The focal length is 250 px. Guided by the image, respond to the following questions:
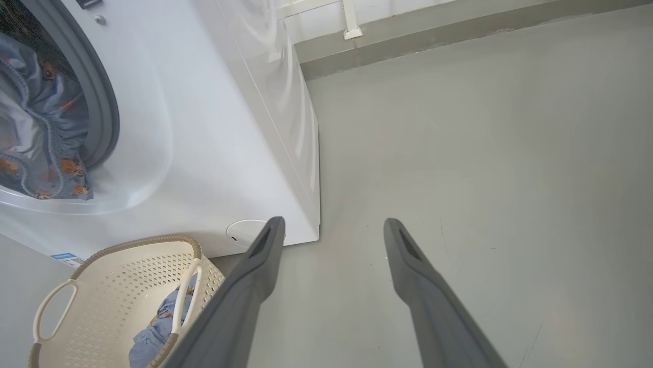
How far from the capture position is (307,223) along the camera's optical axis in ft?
1.496

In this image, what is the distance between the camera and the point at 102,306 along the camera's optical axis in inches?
18.46

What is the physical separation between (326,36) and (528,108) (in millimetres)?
760

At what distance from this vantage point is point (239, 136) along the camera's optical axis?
0.302m

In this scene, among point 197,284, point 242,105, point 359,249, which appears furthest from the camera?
point 359,249

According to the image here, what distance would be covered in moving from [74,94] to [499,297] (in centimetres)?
64.0

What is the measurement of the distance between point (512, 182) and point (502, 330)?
281mm

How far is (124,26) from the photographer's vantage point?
0.730 ft

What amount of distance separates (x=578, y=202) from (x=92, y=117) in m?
0.750

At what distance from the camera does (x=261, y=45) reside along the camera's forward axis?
349 millimetres

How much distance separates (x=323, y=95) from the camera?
0.900 meters

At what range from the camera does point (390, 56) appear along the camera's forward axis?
90.9 centimetres

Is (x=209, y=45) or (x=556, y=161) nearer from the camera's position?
(x=209, y=45)

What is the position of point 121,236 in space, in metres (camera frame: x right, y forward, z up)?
(-0.386, 0.459, -0.106)

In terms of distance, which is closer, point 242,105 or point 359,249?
point 242,105

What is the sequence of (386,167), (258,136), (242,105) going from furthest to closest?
(386,167)
(258,136)
(242,105)

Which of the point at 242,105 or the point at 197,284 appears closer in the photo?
the point at 242,105

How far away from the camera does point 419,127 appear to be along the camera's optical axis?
2.169 feet

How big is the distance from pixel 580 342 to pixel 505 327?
0.089 m

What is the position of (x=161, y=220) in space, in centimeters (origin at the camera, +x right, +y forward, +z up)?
(-28.4, 42.5, -6.7)

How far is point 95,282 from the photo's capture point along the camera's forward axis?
465 millimetres

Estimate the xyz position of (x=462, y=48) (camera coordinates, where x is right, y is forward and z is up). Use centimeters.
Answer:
(47.3, 85.2, 45.8)

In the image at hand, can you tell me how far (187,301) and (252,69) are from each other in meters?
0.369
